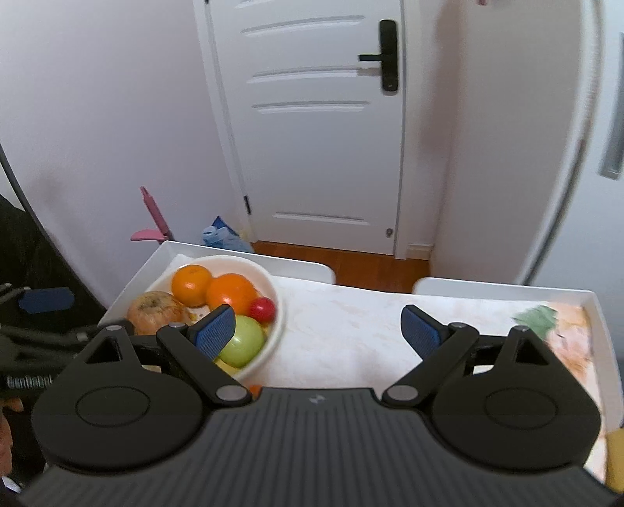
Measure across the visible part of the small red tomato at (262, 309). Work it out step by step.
Real size ≈ 2.8 cm
Opposite edges: (250, 306), (275, 313)
Size in the image = √((275 − 250)² + (313 − 306)²) = 26 px
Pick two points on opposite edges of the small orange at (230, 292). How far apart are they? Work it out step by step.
Real size ≈ 5.8 cm
Opposite edges: (207, 288), (256, 297)
Size in the image = √((256 − 207)² + (297 − 288)²) = 50 px
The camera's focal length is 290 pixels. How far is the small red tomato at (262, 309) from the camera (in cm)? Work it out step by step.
Distance = focal length × real size ÷ size in the image = 290 × 2.8 ÷ 26 = 31.2 cm
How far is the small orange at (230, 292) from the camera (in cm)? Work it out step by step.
Distance = focal length × real size ÷ size in the image = 290 × 5.8 ÷ 50 = 33.6 cm
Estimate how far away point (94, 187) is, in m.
0.663
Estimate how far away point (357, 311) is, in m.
0.342
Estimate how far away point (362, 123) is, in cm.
106.7
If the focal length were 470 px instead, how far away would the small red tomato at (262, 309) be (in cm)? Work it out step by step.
Distance = focal length × real size ÷ size in the image = 470 × 2.8 ÷ 26 = 50.6 cm
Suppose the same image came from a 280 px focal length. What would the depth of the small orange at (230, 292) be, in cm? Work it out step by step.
Distance = focal length × real size ÷ size in the image = 280 × 5.8 ÷ 50 = 32.5 cm
